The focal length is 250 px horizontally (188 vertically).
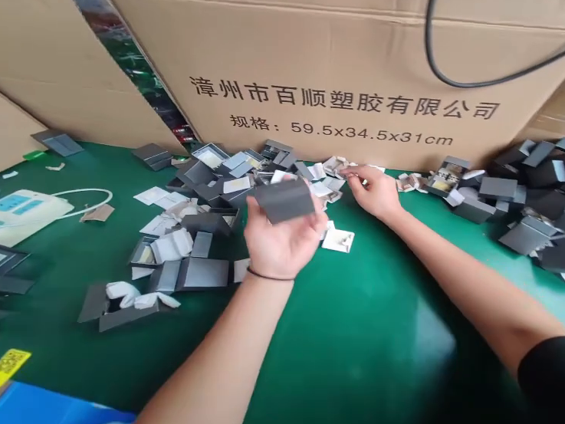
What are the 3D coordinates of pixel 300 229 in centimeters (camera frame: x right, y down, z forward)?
(2.4, 2.7, 30.3)

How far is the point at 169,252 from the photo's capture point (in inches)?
14.65

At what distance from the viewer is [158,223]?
17.60 inches

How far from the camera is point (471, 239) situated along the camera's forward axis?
352mm

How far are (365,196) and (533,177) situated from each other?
29.1 cm

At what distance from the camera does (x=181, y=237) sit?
357mm

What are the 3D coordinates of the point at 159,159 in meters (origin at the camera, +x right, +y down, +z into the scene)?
(-0.219, -0.134, 0.531)

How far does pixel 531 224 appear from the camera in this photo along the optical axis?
0.941ft

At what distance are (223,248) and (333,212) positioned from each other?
0.585ft

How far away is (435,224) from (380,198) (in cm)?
15.9

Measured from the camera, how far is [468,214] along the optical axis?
35.3 cm

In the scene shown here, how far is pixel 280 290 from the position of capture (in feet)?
0.941

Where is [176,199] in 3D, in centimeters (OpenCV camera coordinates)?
(-17.0, -3.2, 47.8)

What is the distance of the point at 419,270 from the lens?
310mm

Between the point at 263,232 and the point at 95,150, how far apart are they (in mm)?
547

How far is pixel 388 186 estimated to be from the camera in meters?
0.330

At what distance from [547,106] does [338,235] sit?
40.5 centimetres
